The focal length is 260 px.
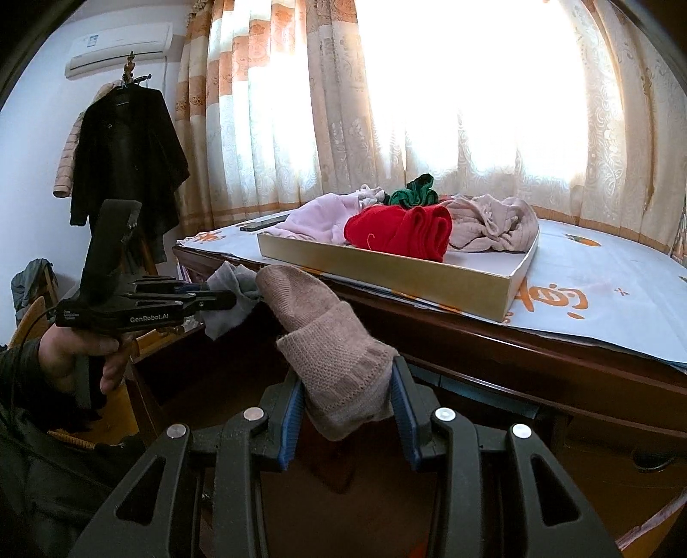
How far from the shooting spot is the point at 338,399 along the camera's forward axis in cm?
9.8

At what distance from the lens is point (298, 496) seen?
19.5 centimetres

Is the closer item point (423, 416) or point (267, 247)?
point (423, 416)

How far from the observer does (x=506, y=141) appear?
1.636 feet

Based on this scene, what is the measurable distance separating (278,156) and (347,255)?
0.883 metres

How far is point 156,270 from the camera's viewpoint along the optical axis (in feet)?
4.255

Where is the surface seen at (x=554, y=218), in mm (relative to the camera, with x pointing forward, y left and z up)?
(496, -531, 193)

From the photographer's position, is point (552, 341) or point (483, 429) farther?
point (552, 341)

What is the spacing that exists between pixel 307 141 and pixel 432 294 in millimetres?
880

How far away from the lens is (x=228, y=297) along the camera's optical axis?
23.8 centimetres

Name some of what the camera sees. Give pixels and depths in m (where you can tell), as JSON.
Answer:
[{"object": "coat rack", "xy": [129, 69]}, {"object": "grey cloth", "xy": [246, 289], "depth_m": 0.245}]

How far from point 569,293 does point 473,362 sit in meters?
0.111

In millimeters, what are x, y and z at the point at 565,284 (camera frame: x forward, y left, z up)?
(178, -198, 9)

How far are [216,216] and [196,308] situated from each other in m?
1.393

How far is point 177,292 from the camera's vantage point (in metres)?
0.226

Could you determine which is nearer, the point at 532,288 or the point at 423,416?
the point at 423,416

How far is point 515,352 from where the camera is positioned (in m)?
0.135

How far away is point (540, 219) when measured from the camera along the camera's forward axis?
0.513m
